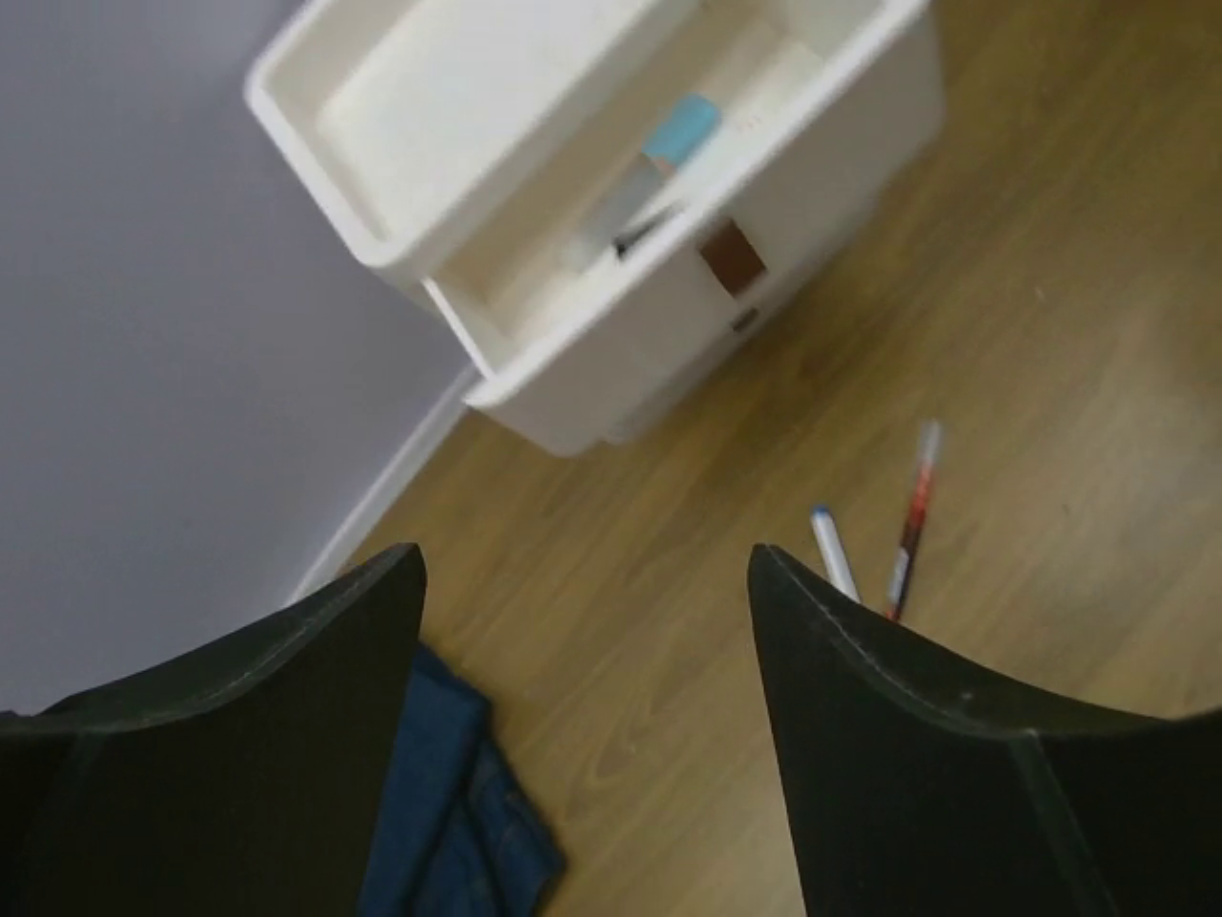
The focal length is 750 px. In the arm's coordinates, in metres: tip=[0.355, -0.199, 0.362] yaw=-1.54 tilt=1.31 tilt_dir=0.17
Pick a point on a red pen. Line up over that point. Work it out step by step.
Red pen: pixel (930, 434)
Where the gripper would land: (883, 707)
Error right in the picture: about 0.053 m
Error up in the picture: about 0.159 m
Picture right, in the arm's axes = (cos(yaw), sin(yaw)) = (cos(-1.54), sin(-1.54)) = (0.031, -1.000)
Picture up, in the arm's axes = (-sin(yaw), cos(yaw)) = (1.000, 0.031)
Move = error right * picture right + error up * picture up = 0.053 * (0.031, -1.000) + 0.159 * (1.000, 0.031) = (0.161, -0.048) m
New position = tip + move = (0.355, -0.199) + (0.161, -0.048) = (0.516, -0.247) m
Distance to move = sqrt(0.161^2 + (-0.048)^2) = 0.168 m
Lined up to begin with (within 0.02 m)? 0.168 >= 0.02, so no
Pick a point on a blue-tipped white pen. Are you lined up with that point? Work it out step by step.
Blue-tipped white pen: pixel (821, 516)
Where the gripper would land: (883, 707)
Error right in the picture: about -0.020 m
Error up in the picture: about 0.118 m
Picture right, in the arm's axes = (cos(yaw), sin(yaw)) = (cos(-1.54), sin(-1.54)) = (0.031, -1.000)
Picture up, in the arm's axes = (-sin(yaw), cos(yaw)) = (1.000, 0.031)
Move = error right * picture right + error up * picture up = -0.020 * (0.031, -1.000) + 0.118 * (1.000, 0.031) = (0.117, 0.024) m
New position = tip + move = (0.355, -0.199) + (0.117, 0.024) = (0.472, -0.175) m
Distance to move = sqrt(0.117^2 + 0.024^2) = 0.119 m
Lined up (within 0.02 m)? 0.119 >= 0.02, so no
